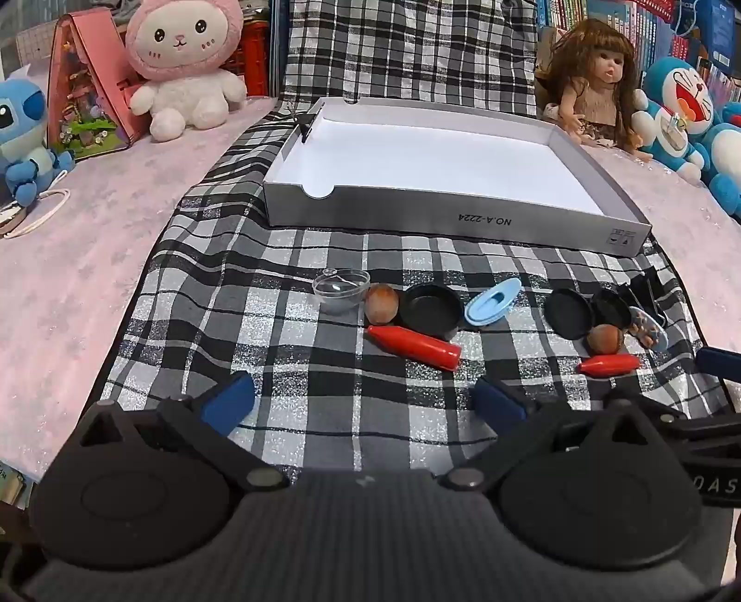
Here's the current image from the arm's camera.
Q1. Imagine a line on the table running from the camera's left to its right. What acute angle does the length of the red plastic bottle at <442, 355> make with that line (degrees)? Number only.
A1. 21

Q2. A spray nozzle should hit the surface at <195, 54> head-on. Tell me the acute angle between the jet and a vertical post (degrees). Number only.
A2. 68

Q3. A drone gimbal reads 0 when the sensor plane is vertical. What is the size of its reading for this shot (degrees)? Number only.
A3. 48

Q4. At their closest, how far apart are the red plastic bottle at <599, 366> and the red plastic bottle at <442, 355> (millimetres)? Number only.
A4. 68

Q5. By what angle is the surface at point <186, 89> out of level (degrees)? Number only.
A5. 80

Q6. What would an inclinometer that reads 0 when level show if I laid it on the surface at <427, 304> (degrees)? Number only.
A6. 5

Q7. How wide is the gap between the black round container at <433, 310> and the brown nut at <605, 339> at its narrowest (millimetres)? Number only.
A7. 77

